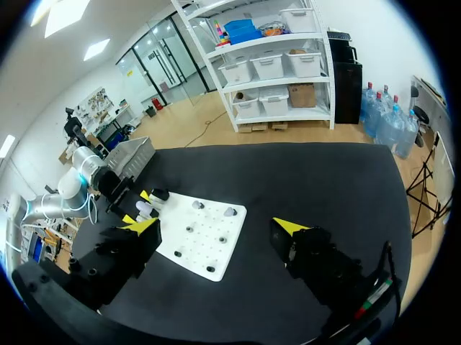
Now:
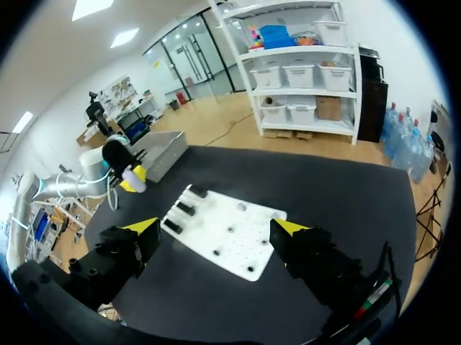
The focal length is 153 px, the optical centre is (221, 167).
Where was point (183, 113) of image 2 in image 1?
[160, 118]
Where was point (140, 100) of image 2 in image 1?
[116, 111]
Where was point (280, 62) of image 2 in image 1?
[248, 55]
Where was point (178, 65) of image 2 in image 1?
[152, 71]
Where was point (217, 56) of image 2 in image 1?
[188, 58]
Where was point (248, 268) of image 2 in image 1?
[207, 268]
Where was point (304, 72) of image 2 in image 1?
[272, 63]
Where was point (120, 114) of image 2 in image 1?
[99, 127]
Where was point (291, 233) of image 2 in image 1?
on the gripper
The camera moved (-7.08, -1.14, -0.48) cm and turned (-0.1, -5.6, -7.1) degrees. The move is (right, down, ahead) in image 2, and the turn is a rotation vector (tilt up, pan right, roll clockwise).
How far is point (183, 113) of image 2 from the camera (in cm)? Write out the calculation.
In image 1: (160, 118)
Lens distortion: too large to triangulate
Depth ≈ 360.9 cm
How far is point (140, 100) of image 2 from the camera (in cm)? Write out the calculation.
In image 1: (116, 111)
Lens distortion: too large to triangulate
Depth ≈ 373.5 cm
